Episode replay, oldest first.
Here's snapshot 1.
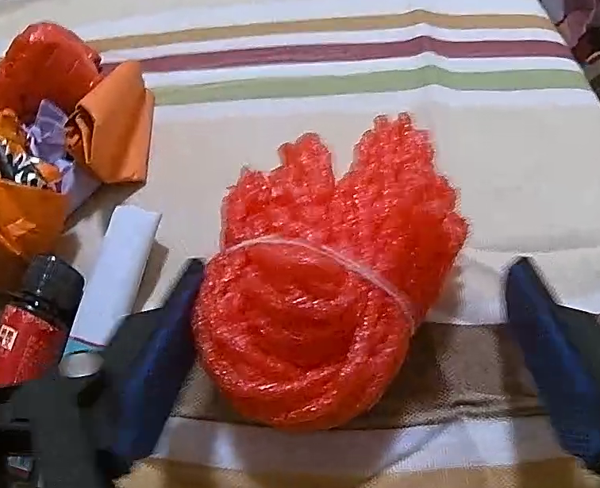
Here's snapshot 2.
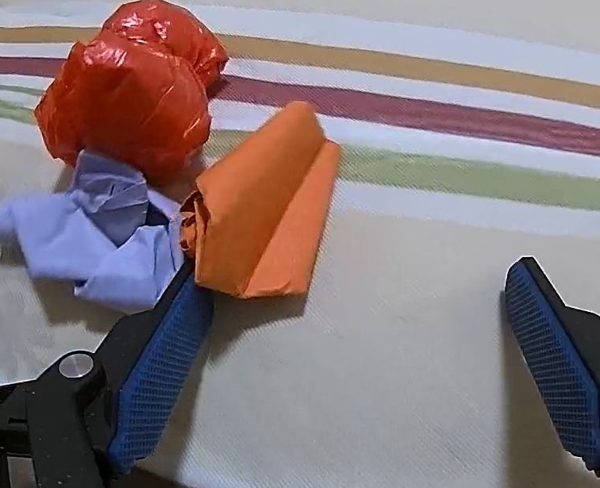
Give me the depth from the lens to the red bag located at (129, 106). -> 12.3 centimeters
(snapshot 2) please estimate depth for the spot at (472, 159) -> 13.5 centimeters
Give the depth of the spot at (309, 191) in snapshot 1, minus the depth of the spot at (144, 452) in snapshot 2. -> 2.4 centimeters
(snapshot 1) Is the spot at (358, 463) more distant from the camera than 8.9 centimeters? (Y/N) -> Y
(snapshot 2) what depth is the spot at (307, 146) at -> 13.2 centimeters
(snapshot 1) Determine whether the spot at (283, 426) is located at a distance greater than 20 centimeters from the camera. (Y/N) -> N
